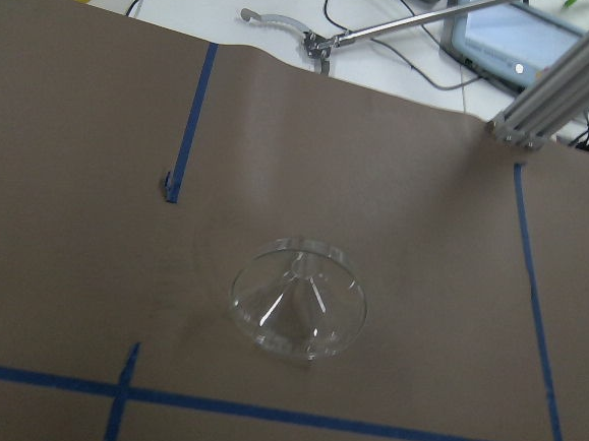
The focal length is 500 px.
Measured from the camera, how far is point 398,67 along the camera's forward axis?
849 mm

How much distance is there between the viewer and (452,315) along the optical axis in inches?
18.57

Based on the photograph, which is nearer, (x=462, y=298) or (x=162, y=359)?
(x=162, y=359)

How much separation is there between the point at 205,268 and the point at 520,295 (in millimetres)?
317

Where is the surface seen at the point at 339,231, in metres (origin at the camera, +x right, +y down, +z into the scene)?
(0.044, 0.010, 0.482)

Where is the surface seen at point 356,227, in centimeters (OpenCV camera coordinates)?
(6.1, 0.7, 48.9)

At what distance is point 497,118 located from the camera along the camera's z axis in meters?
0.570

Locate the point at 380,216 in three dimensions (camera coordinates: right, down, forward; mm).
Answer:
(88, -4, 500)

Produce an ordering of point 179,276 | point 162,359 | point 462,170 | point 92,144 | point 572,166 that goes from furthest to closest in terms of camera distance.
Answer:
point 572,166
point 462,170
point 92,144
point 179,276
point 162,359

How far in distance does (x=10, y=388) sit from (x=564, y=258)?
0.534 m

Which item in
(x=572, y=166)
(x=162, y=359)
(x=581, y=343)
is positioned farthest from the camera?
(x=572, y=166)

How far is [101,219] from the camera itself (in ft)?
1.414

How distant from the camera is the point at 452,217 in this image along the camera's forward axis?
0.521 meters

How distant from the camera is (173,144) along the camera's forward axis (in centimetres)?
47.9

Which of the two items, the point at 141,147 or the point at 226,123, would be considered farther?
the point at 226,123

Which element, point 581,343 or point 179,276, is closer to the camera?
point 179,276

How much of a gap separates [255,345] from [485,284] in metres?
0.243

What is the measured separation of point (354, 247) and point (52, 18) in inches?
14.71

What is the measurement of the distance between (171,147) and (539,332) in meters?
0.406

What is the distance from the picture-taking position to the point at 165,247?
0.435 m

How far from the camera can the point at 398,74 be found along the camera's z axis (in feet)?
2.761

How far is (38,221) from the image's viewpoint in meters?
0.418

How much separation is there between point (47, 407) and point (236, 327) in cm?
14.7
